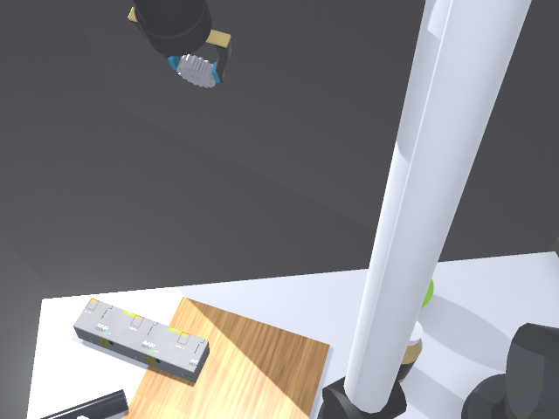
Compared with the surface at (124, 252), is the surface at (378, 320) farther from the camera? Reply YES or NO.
NO.
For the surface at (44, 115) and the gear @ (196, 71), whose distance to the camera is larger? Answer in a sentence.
Comparing the surface at (44, 115) with the gear @ (196, 71), the object at greater depth is the surface at (44, 115).
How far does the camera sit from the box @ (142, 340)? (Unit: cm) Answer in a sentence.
The camera's distance to the box @ (142, 340) comes out to 71.7 cm.
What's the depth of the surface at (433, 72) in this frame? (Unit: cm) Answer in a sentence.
Along the camera's viewing axis, the surface at (433, 72) is 29.1 cm out.
